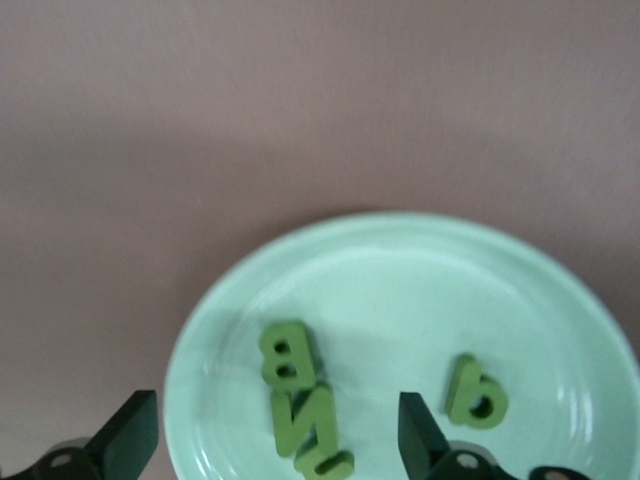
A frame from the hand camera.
Question: Is the plate located at (x=407, y=298) positioned to the left or right of the gripper in this frame?
Answer: Right

Question: What is the forward (approach-axis) distance from the jaw tips to the plate located at (x=407, y=298)?
Answer: 1.8 centimetres

Question: How far is the plate located at (x=407, y=298) displaced vertically from the end effector's aim, in the end effector frame?
Answer: Up by 4.4 centimetres

